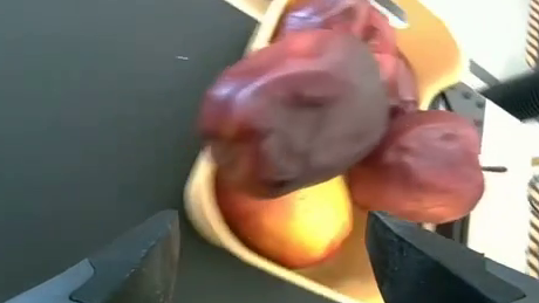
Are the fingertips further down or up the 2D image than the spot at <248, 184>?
down
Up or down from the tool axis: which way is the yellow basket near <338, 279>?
down
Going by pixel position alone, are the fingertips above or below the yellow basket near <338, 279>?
above
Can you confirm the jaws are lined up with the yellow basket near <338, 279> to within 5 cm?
no
